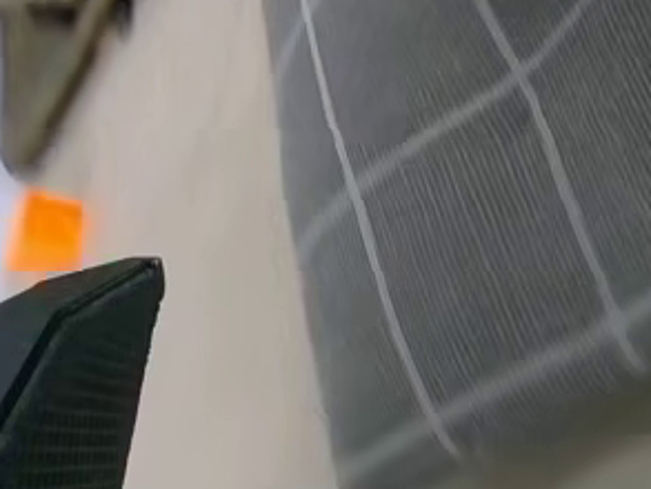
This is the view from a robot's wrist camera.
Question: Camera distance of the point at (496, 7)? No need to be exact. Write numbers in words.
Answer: eleven centimetres

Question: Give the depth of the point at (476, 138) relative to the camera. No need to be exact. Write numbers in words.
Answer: eleven centimetres

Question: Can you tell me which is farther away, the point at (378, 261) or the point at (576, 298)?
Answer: the point at (378, 261)

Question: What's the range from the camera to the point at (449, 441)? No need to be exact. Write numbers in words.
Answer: twelve centimetres

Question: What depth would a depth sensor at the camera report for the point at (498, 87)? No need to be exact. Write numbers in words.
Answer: eleven centimetres

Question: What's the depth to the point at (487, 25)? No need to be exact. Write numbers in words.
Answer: eleven centimetres

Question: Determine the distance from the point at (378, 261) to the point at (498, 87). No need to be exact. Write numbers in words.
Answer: three centimetres

